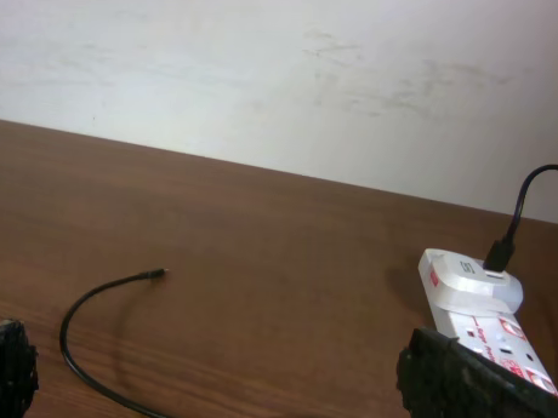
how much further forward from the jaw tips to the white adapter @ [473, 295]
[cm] Approximately 19.3 centimetres
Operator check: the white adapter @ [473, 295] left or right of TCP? Right
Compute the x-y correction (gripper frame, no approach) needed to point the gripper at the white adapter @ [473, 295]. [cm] Right by 21.0 centimetres and down by 13.7 centimetres
